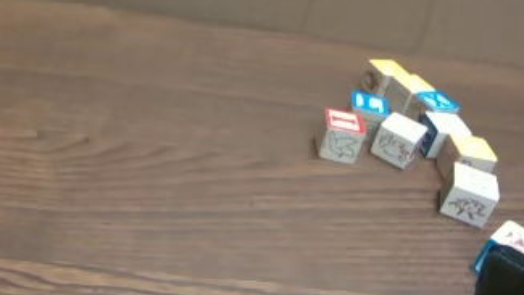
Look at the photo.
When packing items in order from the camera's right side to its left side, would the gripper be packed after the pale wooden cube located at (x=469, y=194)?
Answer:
Yes
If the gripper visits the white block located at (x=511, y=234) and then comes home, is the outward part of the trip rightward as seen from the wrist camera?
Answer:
Yes
